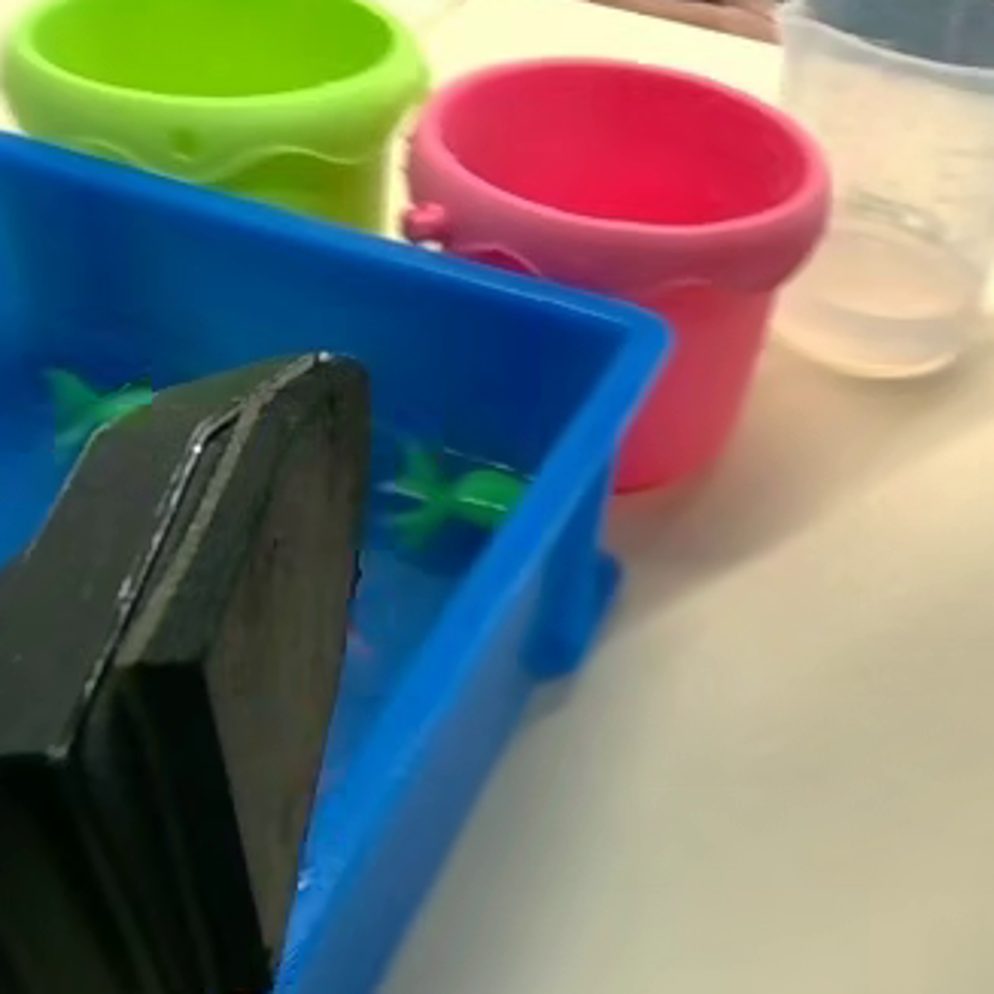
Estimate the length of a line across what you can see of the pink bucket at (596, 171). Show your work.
Actual span ≈ 11.7 cm
Endpoints: (509, 67), (756, 363)
Apparent span = sqrt((756 - 509)^2 + (363 - 67)^2) = 386 px
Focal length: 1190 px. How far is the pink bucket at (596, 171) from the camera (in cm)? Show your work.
Depth = focal length * actual span / apparent span = 1190 * 11.7 / 386 = 36.1 cm
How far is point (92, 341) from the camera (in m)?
0.332
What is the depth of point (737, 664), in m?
0.299
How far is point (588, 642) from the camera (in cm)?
29.0
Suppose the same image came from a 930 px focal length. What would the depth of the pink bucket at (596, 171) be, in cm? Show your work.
Depth = focal length * actual span / apparent span = 930 * 11.7 / 386 = 28.2 cm
